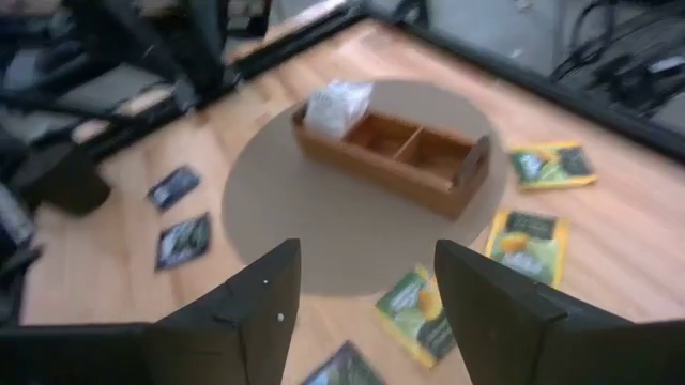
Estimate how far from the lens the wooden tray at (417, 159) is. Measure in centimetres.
42.3
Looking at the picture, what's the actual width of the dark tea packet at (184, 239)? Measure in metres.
0.076
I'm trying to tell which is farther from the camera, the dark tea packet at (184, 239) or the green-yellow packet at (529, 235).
dark tea packet
